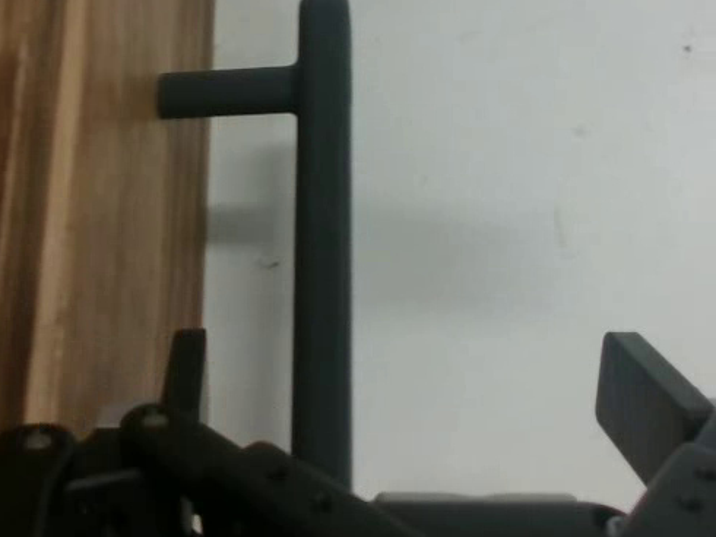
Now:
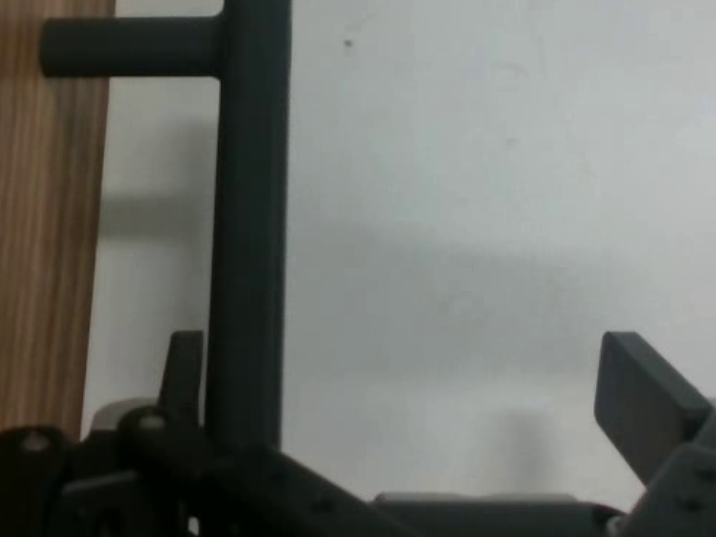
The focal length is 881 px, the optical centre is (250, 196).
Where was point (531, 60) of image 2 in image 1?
out of view
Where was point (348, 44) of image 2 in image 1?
[688, 48]
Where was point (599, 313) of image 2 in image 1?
out of view
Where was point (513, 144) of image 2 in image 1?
out of view
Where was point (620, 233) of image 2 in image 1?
out of view
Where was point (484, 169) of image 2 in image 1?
out of view
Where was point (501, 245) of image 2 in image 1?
out of view
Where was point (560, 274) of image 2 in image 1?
out of view
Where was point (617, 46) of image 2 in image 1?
out of view
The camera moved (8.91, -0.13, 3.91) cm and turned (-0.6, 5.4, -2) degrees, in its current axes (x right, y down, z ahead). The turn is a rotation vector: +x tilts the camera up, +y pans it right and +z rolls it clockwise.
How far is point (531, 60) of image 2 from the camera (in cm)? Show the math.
In image 1: out of view, so can't triangulate
Estimated depth ~ 26.0 cm
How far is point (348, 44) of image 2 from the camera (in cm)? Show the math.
In image 1: (688, 48)
Lens distortion: small
With the camera's turn undone = (688, 48) rotated by (0.6, -5.4, 2) degrees = (594, 58)
Parallax in x = 594 - 348 = 246 px
Pixels from centre = 594 - 250 = 344 px
Depth = (focal length * move right - pixels from centre * move ahead) / parallax = (881 * 8.91 - 344 * 3.91) / 246 = (7849.71 - 1345.04) / 246 = 6504.67 / 246 = 26.4 cm
